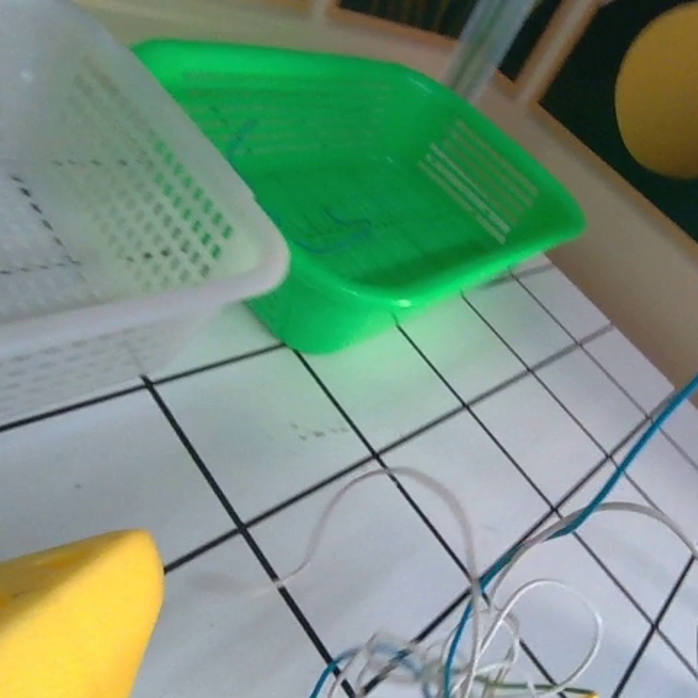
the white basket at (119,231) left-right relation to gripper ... Left.
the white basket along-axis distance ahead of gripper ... 27.4 centimeters.
